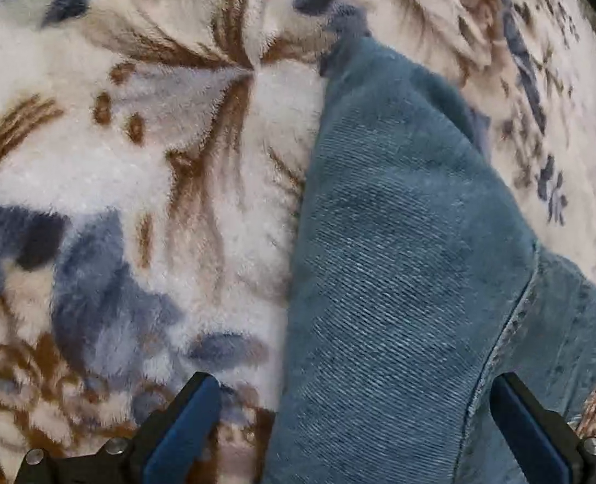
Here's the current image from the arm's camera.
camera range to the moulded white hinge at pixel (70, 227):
Moulded white hinge not visible.
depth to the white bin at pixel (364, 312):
No white bin in this image.
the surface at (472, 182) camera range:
99 mm.
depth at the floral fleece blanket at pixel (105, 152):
89 mm.
